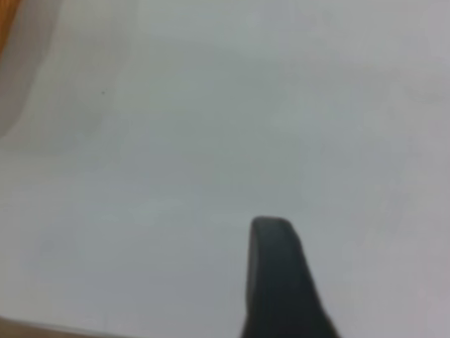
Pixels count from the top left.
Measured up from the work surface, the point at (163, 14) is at 0.0 in.
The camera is 16.5 in above the work surface.
